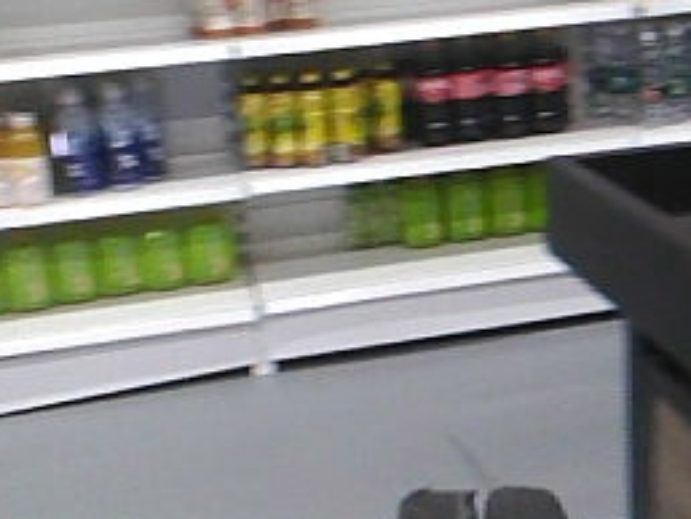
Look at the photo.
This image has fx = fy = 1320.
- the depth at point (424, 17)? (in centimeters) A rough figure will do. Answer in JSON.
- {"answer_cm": 318}
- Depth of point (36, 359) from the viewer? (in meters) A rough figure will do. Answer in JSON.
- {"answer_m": 2.85}
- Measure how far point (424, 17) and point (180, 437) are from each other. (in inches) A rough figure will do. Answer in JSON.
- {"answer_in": 47}
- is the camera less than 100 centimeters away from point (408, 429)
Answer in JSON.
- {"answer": false}
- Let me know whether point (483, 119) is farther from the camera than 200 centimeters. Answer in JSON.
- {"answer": true}
